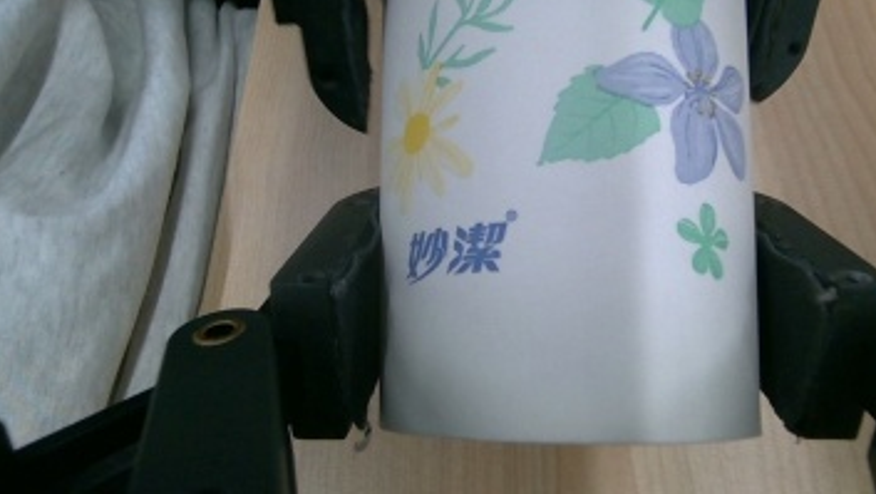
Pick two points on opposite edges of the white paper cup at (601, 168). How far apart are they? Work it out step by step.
Actual span ~ 5.3 cm
Edges: (383, 171), (750, 167)
Span in the image = sqrt((750 - 383)**2 + (171 - 167)**2) = 367 px
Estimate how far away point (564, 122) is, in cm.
6.8
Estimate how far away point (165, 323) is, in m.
0.173
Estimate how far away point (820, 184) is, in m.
0.187
